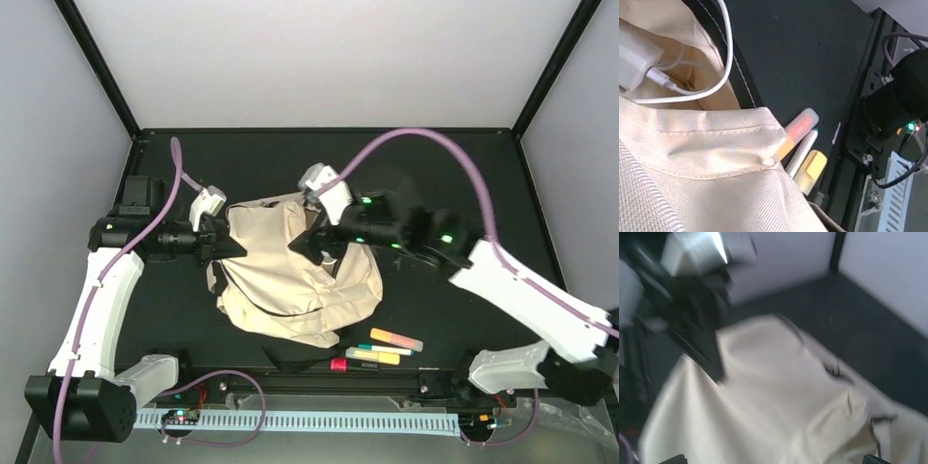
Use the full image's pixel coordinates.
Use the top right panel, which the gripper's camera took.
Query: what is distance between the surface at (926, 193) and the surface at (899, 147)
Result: 2.8 in.
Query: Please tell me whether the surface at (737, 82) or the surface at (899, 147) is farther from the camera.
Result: The surface at (899, 147).
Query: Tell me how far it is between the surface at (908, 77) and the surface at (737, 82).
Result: 12.0 in.
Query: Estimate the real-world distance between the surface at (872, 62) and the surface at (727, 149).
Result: 19.3 in.
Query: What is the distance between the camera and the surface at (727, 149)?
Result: 10.6 in.
